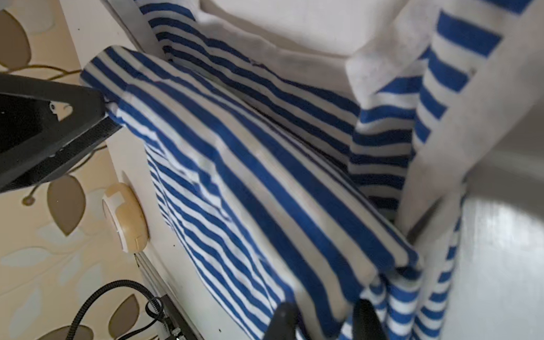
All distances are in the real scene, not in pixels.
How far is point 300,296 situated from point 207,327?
42.3cm

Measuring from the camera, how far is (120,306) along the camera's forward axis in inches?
34.31

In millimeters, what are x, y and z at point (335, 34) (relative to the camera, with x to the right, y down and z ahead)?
(22, -43, 114)

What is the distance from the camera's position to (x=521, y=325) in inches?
4.06

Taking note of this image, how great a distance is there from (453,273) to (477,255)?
1.3 centimetres

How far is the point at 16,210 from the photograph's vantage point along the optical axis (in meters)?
0.707

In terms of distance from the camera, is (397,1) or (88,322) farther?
(88,322)

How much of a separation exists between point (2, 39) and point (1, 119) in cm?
54.1

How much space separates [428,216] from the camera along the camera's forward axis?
104 millimetres

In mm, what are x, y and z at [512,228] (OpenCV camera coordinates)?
(68, 15, 93)

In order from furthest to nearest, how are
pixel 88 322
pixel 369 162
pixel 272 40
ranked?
pixel 88 322, pixel 272 40, pixel 369 162

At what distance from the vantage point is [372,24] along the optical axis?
0.100 metres

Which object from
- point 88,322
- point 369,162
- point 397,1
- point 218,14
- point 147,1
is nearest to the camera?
point 397,1

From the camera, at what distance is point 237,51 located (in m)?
0.168

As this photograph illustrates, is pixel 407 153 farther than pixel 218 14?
No

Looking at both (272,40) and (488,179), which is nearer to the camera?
(488,179)

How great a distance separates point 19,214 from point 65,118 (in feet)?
1.954

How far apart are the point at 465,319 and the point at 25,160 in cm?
23.3

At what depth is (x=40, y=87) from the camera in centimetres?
20.9

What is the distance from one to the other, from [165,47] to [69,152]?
8.2cm

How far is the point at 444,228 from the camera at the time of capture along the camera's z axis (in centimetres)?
10.1

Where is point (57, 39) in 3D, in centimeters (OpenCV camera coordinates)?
(-37.6, -22.3, 66.2)

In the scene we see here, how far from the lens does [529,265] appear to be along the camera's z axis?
0.307 feet
